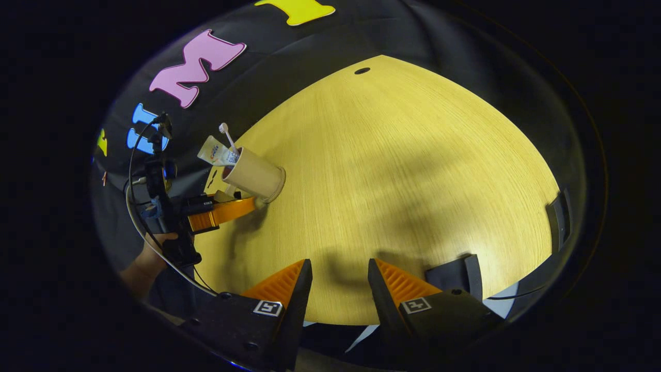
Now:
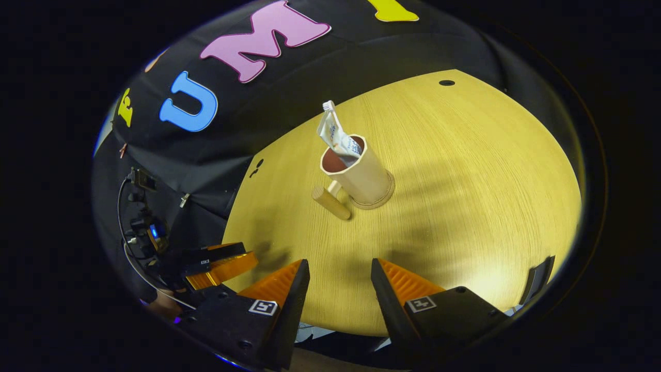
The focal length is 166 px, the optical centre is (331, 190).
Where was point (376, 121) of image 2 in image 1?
[288, 125]
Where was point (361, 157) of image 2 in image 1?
[236, 165]
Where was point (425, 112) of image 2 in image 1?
[326, 108]
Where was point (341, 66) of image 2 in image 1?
[261, 78]
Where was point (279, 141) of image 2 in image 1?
hidden
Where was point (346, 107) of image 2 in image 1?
[275, 114]
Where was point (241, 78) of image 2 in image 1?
[182, 104]
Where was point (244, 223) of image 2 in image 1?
hidden
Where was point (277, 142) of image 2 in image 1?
hidden
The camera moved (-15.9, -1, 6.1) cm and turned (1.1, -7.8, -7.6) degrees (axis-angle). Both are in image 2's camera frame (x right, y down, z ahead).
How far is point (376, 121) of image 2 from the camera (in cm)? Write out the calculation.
Match in image 1: (288, 125)
Lens distortion: too large to triangulate
Estimated depth ~ 40.4 cm
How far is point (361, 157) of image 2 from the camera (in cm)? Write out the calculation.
Match in image 1: (236, 165)
Lens distortion: too large to triangulate
Estimated depth ~ 21.1 cm
